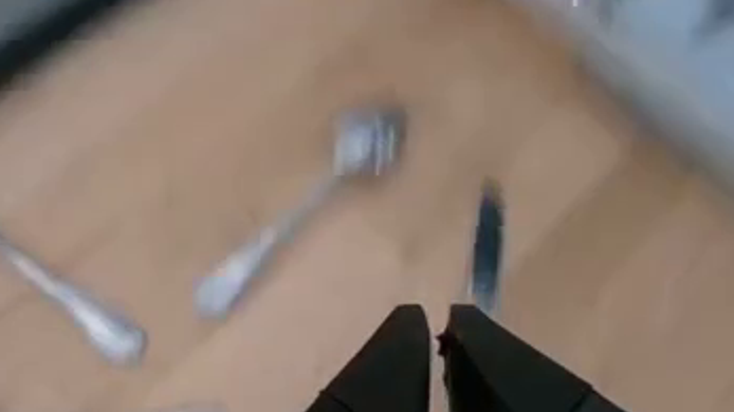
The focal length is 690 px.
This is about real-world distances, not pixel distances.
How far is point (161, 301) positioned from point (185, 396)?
0.186 ft

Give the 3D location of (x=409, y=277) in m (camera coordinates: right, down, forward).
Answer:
(0.026, 0.044, 0.420)

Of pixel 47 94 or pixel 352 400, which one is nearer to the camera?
pixel 352 400

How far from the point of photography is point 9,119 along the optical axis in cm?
42.7

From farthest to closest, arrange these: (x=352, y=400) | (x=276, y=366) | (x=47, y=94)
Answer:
(x=47, y=94), (x=276, y=366), (x=352, y=400)

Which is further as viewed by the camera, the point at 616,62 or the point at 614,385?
the point at 616,62

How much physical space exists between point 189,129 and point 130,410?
0.575 ft

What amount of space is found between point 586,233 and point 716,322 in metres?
0.098

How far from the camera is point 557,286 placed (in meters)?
0.430

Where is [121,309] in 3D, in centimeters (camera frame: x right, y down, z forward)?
(-14.1, 6.0, 39.2)

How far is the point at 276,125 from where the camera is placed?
448 mm

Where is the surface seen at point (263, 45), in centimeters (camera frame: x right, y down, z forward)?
(-7.1, -10.9, 46.8)

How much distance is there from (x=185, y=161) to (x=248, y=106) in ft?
0.182

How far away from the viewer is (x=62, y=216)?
408 millimetres

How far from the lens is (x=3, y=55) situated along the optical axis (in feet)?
1.408

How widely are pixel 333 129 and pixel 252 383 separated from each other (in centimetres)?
17.0

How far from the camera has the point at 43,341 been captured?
380mm

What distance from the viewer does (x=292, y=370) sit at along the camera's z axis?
0.391 meters

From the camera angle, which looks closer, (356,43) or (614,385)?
(614,385)

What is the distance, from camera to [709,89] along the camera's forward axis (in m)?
0.494

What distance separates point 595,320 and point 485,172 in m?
0.117

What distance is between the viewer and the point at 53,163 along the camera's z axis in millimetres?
420

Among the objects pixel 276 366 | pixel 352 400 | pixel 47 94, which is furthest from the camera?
pixel 47 94
